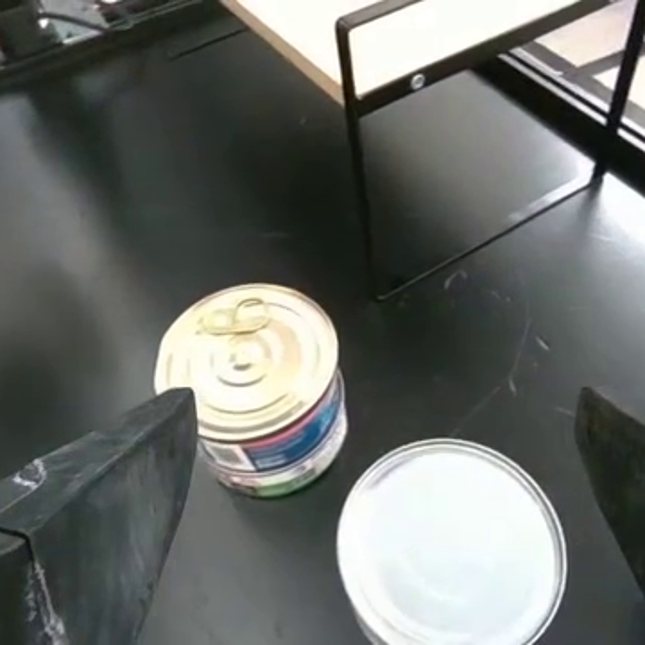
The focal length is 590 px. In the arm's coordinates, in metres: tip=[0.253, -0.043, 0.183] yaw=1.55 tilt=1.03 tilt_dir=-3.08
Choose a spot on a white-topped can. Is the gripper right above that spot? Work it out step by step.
White-topped can: at (452, 536)
Spot straight below the gripper: (422, 591)
Offset right in the image ≈ 0.013 m
Offset up in the image ≈ 0.020 m
Image right, in the arm's axes = (cos(yaw), sin(yaw)) = (cos(1.55), sin(1.55)) = (0.021, 1.000)
Image up, in the arm's axes = (-sin(yaw), cos(yaw)) = (-1.000, 0.021)
Move = offset right · image right + offset up · image up = 0.013 · (0.021, 1.000) + 0.020 · (-1.000, 0.021) = (-0.020, 0.013) m
Goal = tip + move = (0.253, -0.043) + (-0.020, 0.013) = (0.233, -0.030) m
Length of the move = √((-0.020)² + 0.013²) = 0.024 m
Lined up (within 0.02 m)? 0.024 ≥ 0.02, so no
